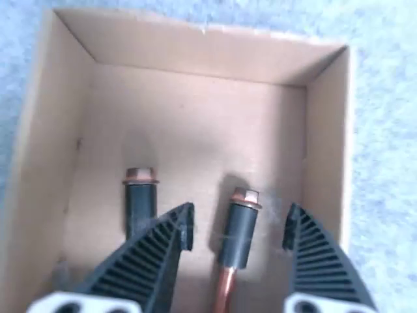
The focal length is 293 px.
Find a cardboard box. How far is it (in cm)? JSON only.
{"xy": [195, 49], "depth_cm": 16.6}
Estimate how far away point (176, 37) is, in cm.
15.8
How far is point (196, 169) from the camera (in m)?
0.186
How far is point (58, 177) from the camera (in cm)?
16.2
